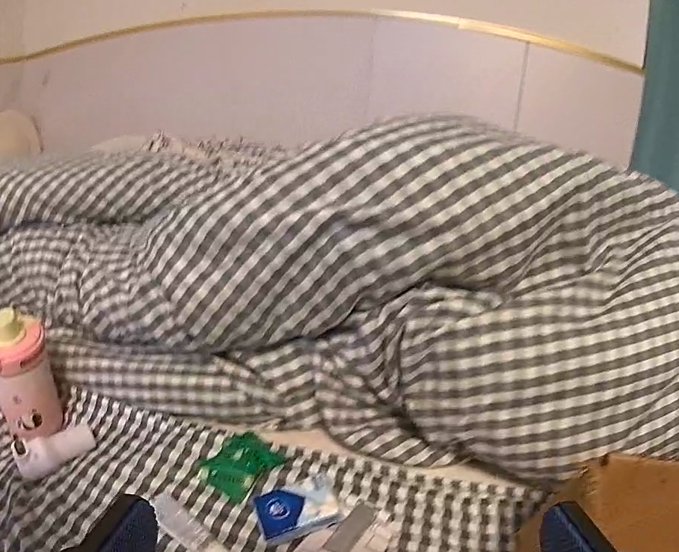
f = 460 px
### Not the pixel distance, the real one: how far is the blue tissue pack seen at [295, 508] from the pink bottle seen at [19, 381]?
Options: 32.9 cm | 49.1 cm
32.9 cm

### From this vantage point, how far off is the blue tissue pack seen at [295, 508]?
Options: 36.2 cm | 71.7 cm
36.2 cm

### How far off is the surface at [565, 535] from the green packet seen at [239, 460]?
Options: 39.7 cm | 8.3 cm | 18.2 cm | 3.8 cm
39.7 cm

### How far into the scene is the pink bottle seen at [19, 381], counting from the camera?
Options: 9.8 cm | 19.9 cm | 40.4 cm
40.4 cm

